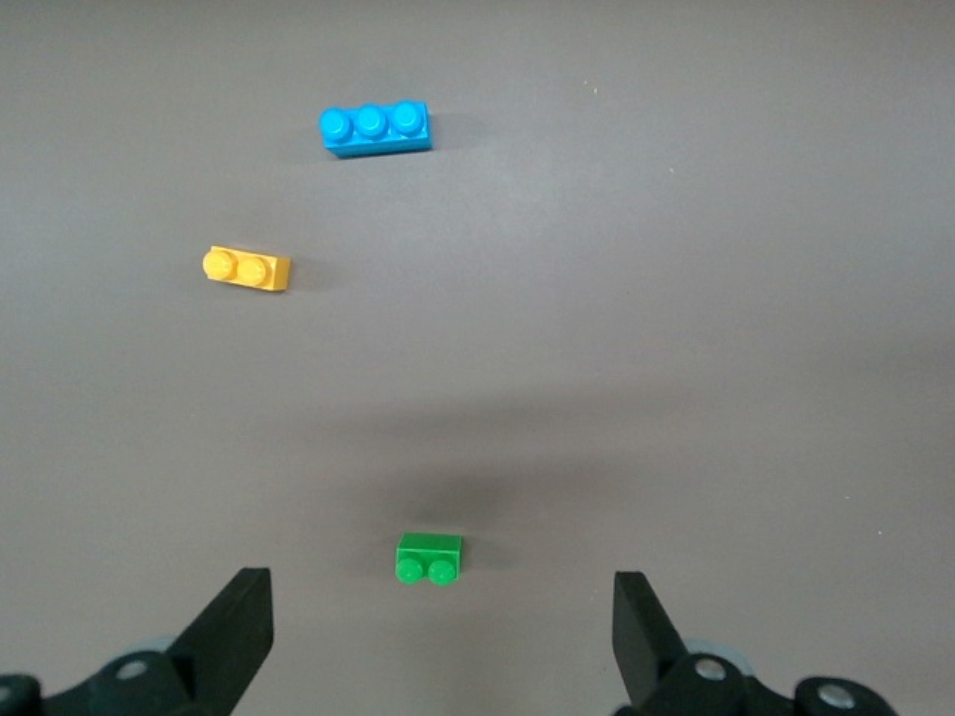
In the frame, the green two-stud brick at [429, 560] relative to the yellow block at [249, 269] is on the right.
In image terms, the vertical direction the yellow block at [249, 269] must move to reach the green two-stud brick at [429, 560] is down.
the on-screen vertical direction for getting the blue three-stud brick at [376, 126] to the green two-stud brick at [429, 560] is down
